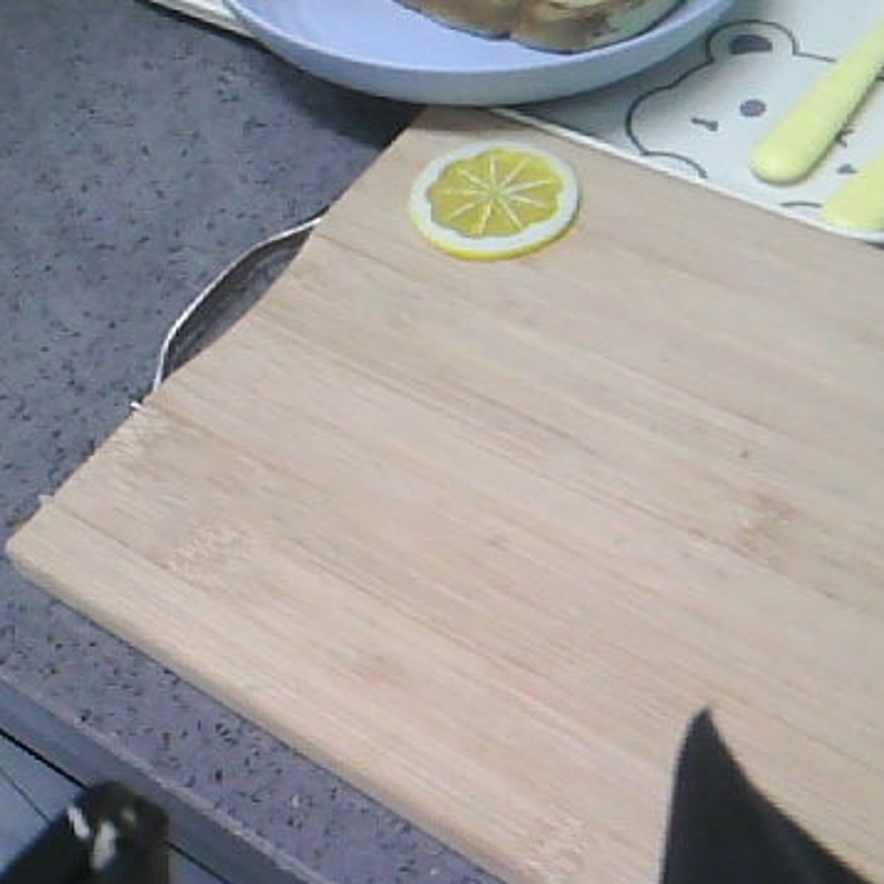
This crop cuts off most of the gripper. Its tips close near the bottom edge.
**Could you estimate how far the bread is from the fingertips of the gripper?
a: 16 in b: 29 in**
a

